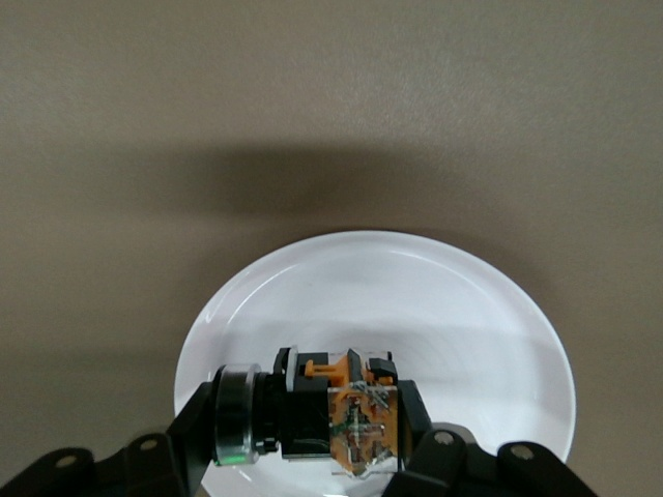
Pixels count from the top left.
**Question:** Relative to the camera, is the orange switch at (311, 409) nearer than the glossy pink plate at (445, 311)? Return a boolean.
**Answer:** True

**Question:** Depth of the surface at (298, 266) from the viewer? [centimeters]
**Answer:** 18.1

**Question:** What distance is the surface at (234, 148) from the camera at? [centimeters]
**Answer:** 17.7

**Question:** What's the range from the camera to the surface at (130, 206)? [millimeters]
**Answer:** 186

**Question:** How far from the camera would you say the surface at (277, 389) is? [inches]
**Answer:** 5.5

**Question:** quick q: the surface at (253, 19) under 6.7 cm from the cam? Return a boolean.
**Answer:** False

